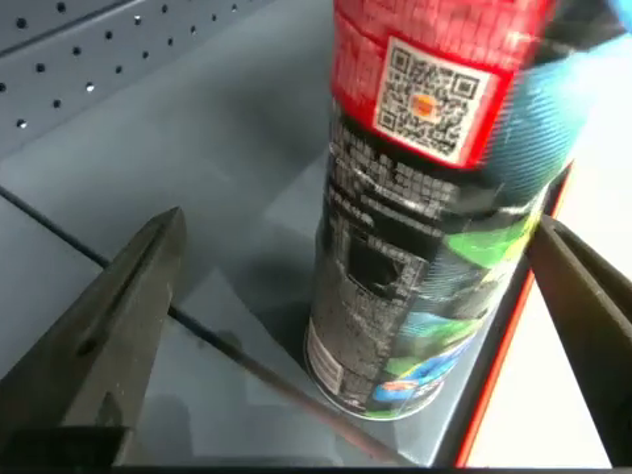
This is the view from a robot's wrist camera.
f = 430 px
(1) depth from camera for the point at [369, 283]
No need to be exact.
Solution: 12 cm, roughly.
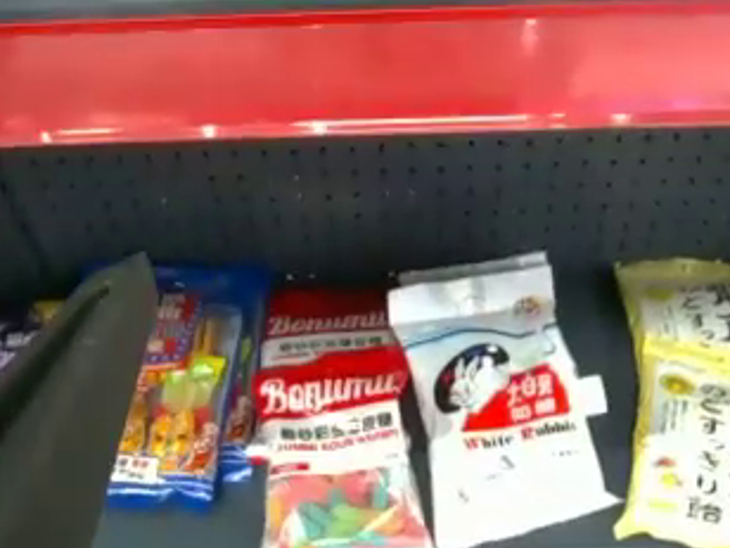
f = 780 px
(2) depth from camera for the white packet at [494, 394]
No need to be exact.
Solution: 60 cm, roughly.
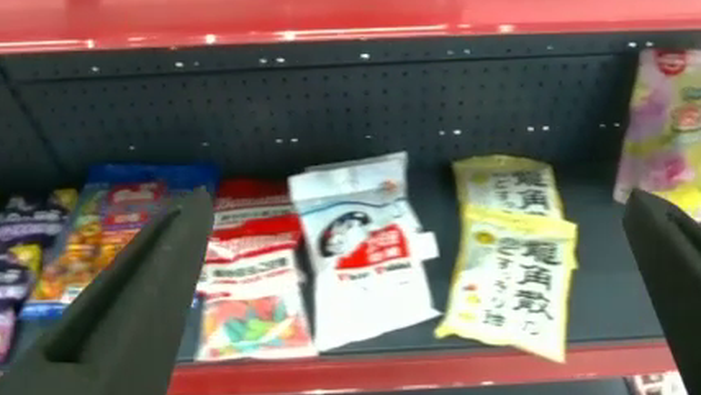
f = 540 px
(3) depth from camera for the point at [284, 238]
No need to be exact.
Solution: 62 cm, roughly.
